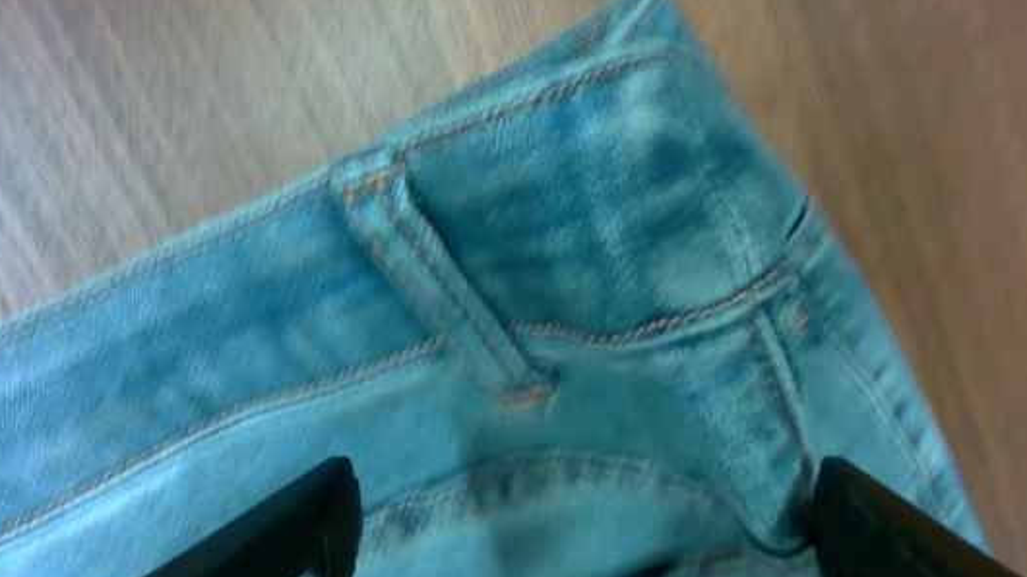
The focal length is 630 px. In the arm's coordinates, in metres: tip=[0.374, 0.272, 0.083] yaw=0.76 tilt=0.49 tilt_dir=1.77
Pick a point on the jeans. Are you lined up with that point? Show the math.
Jeans: at (541, 312)
Spot straight below the gripper: (503, 367)
Error right in the image ≈ 0.011 m
Error up in the image ≈ 0.016 m
Image right, in the arm's axes = (cos(yaw), sin(yaw)) = (cos(0.76), sin(0.76)) = (0.725, 0.689)
Image up, in the arm's axes = (-sin(yaw), cos(yaw)) = (-0.689, 0.725)
Move = error right · image right + error up · image up = 0.011 · (0.725, 0.689) + 0.016 · (-0.689, 0.725) = (-0.003, 0.019) m
Goal = tip + move = (0.374, 0.272) + (-0.003, 0.019) = (0.371, 0.291) m
Length of the move = √((-0.003)² + 0.019²) = 0.019 m
Lined up (within 0.02 m)? 0.019 < 0.02, so yes
